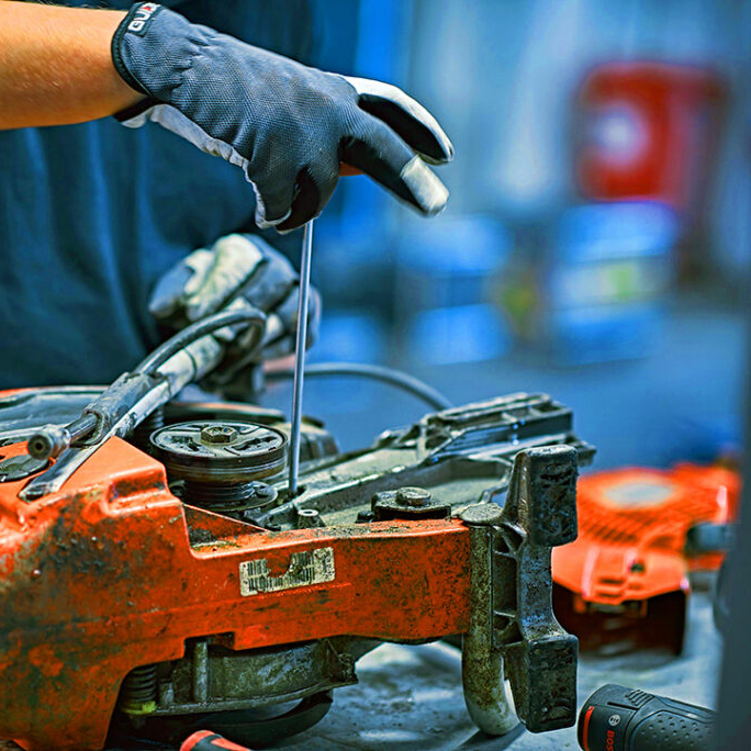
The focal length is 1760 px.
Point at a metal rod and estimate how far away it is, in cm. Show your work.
Pixel: (300, 352)
Edge pixels: (291, 496), (312, 220)
Span in the image = √((312 - 291)² + (496 - 220)²) = 277 px
Physical span ≈ 15.8 cm
Depth = focal length × physical span / span in the image = 1760 × 15.8 / 277 = 100.4 cm
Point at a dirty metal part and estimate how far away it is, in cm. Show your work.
Pixel: (430, 461)
Edge pixels: (248, 518), (569, 417)
Span in the image = √((569 - 248)² + (518 - 417)²) = 337 px
Physical span ≈ 20.1 cm
Depth = focal length × physical span / span in the image = 1760 × 20.1 / 337 = 105.0 cm
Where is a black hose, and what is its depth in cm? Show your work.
Pixel: (374, 376)
Edge pixels: (269, 373), (454, 405)
Span in the image = √((454 - 269)² + (405 - 373)²) = 188 px
Physical span ≈ 13.1 cm
Depth = focal length × physical span / span in the image = 1760 × 13.1 / 188 = 122.6 cm
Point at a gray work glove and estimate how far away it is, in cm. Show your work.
Pixel: (235, 289)
Edge pixels: (158, 280), (321, 310)
Span in the image = √((321 - 158)² + (310 - 280)²) = 166 px
Physical span ≈ 10.8 cm
Depth = focal length × physical span / span in the image = 1760 × 10.8 / 166 = 114.5 cm
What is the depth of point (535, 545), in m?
0.942
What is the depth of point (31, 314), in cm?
115.9
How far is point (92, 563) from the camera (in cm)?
87.7
